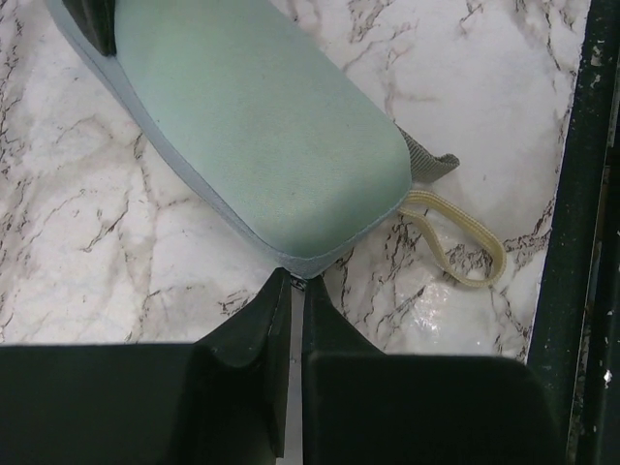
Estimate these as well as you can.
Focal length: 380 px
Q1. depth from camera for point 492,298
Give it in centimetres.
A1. It's roughly 16.1 centimetres from the lens.

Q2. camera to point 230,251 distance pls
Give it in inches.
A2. 6.7 inches, roughly.

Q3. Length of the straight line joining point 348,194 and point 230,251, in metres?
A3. My estimate is 0.072 metres.

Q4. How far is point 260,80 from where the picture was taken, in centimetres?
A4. Around 12.3 centimetres.

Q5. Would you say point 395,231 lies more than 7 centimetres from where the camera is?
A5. yes

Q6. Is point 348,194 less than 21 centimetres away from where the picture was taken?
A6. yes

